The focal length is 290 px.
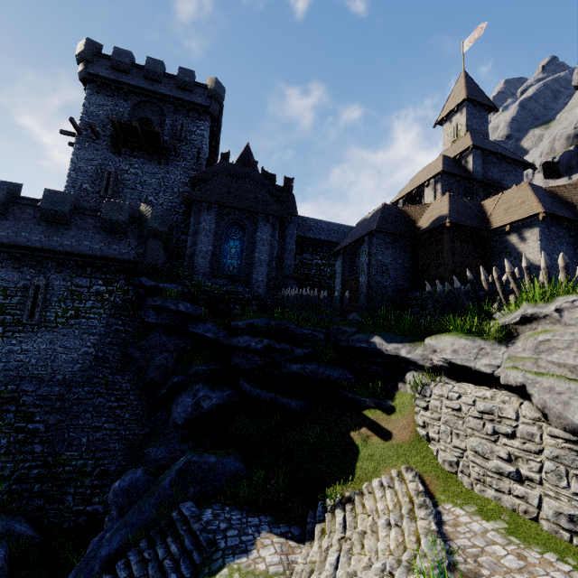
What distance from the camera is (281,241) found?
88.9 ft

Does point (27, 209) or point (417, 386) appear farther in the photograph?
point (27, 209)

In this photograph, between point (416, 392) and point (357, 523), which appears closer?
point (357, 523)

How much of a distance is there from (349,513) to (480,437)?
4.32m

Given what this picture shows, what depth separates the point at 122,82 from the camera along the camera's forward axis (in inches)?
949

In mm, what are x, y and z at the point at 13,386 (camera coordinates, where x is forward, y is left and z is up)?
(15125, 14440, -5081)

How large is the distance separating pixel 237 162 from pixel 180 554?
122 ft

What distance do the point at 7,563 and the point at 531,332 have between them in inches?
830

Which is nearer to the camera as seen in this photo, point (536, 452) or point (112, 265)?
point (536, 452)

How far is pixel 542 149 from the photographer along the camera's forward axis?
7138 centimetres

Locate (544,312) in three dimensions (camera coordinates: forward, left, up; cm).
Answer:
(755, -667, -60)

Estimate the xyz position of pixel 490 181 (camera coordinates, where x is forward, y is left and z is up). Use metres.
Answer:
(23.88, -16.68, 8.92)

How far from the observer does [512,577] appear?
530 centimetres

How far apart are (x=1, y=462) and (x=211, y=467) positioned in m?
11.7

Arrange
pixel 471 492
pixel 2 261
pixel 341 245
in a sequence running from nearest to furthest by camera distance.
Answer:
pixel 471 492
pixel 2 261
pixel 341 245

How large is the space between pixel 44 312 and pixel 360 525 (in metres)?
18.4

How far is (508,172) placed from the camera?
24.9 metres

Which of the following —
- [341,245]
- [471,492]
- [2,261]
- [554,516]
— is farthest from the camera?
[341,245]

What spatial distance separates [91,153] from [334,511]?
28506mm

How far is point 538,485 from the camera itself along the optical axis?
6777 millimetres

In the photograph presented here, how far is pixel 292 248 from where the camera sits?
27.1m

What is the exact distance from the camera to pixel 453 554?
19.2ft

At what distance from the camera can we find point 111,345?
16766mm
